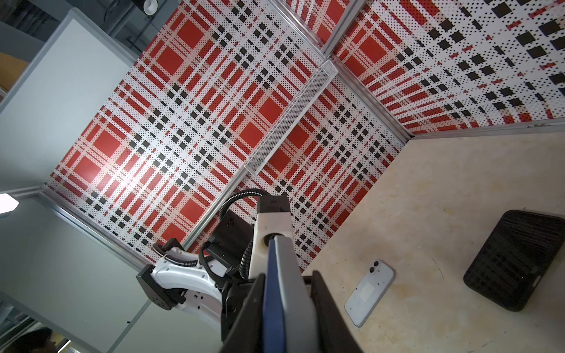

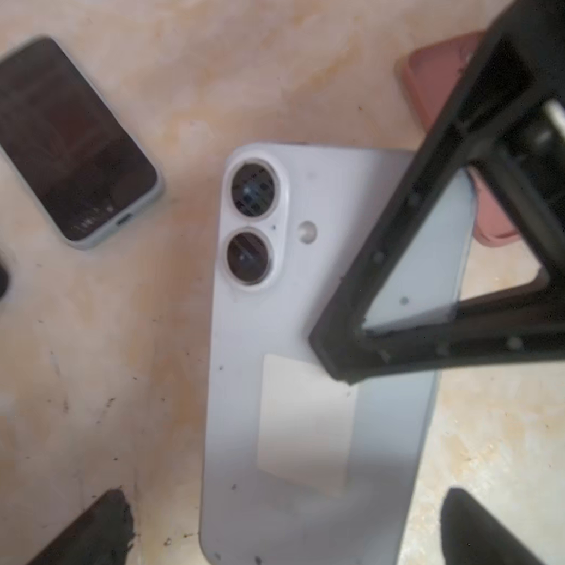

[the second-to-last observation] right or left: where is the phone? right
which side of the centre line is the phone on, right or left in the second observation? left
